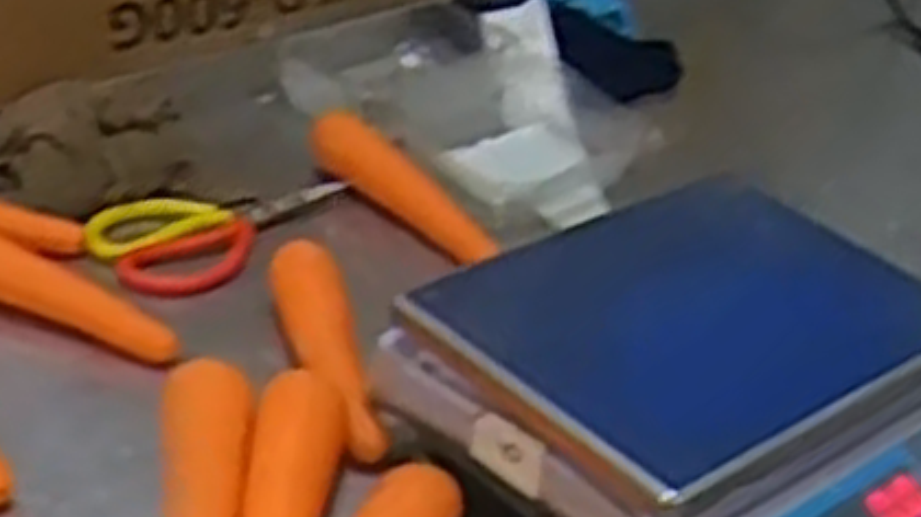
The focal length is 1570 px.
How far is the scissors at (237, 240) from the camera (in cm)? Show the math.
Edge pixels: (116, 274), (348, 189)
Actual span parallel to the image plane ≈ 16.8 cm
Span in the image = √((348 − 116)² + (274 − 189)²) = 247 px
Depth = focal length × actual span / span in the image = 1570 × 16.8 / 247 = 106.8 cm
